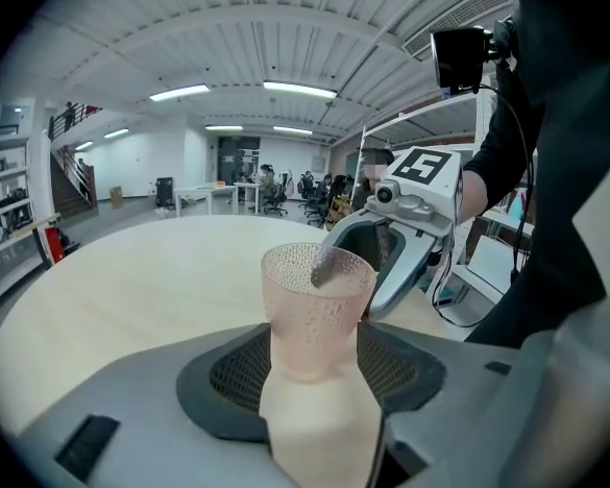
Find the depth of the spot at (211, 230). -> 0.56 meters
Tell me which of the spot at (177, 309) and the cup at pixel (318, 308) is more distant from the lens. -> the spot at (177, 309)
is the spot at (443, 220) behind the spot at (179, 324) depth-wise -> no
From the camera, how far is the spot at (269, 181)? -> 4.05 meters
